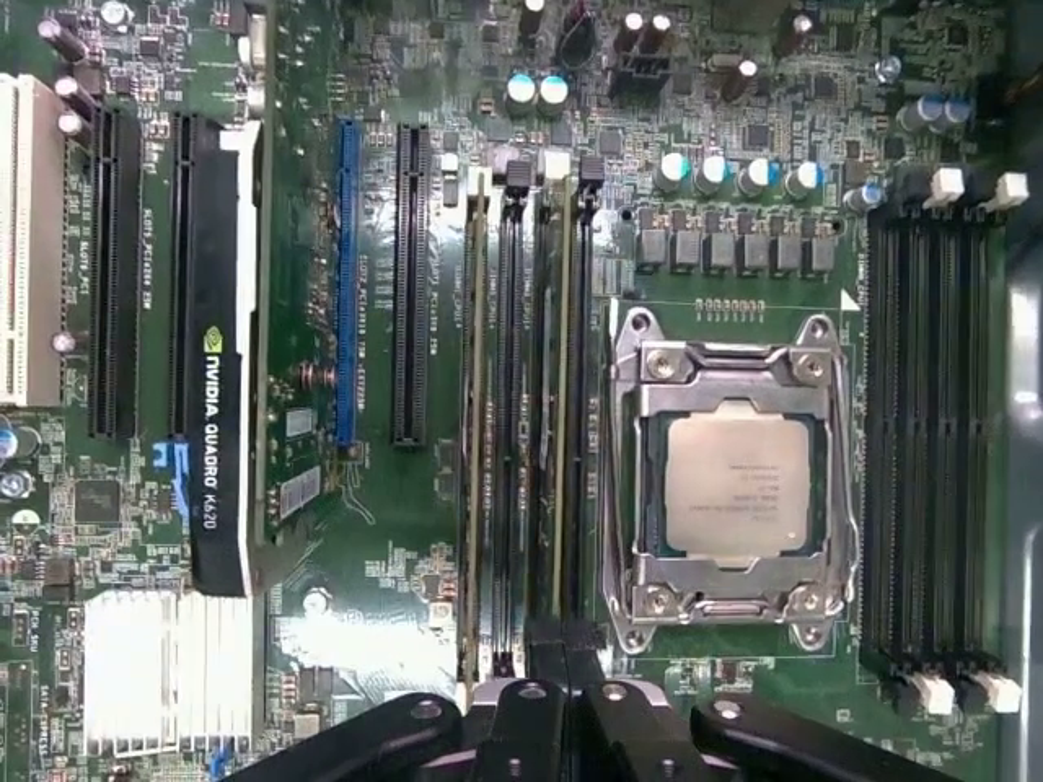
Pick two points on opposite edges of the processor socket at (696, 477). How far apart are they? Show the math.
True size ≈ 7.5 cm
Opposite edges: (607, 477), (849, 477)
Apparent size = 849 - 607 = 242 px
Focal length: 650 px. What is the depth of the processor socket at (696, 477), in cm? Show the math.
Distance from the camera = focal length * true size / apparent size = 650 * 7.5 / 242 = 20.1 cm
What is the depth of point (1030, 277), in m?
0.20
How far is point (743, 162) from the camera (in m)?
0.20
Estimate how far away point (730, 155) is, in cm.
19.6
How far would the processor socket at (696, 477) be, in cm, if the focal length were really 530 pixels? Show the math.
Distance from the camera = focal length * true size / apparent size = 530 * 7.5 / 242 = 16.4 cm
